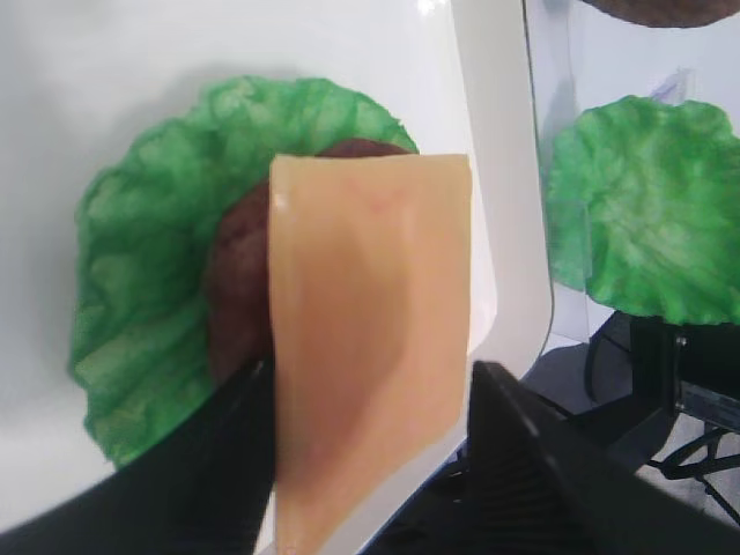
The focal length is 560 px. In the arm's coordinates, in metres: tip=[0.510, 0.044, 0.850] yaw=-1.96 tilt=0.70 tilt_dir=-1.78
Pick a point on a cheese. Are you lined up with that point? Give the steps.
Cheese: at (370, 289)
Going straight down, the gripper lands at: (348, 367)
Offset right in the picture ≈ 0.008 m
Offset up in the picture ≈ 0.016 m
Picture right, in the arm's axes = (cos(yaw), sin(yaw)) = (cos(-1.96), sin(-1.96)) = (-0.379, -0.925)
Picture up, in the arm's axes = (-sin(yaw), cos(yaw)) = (0.925, -0.379)
Move = offset right * picture right + offset up * picture up = 0.008 * (-0.379, -0.925) + 0.016 * (0.925, -0.379) = (0.012, -0.013) m
Target = tip + move = (0.510, 0.044) + (0.012, -0.013) = (0.522, 0.031) m
Length of the move = sqrt(0.012^2 + (-0.013)^2) = 0.018 m
Lined up (within 0.02 m)? 0.018 < 0.02, so yes
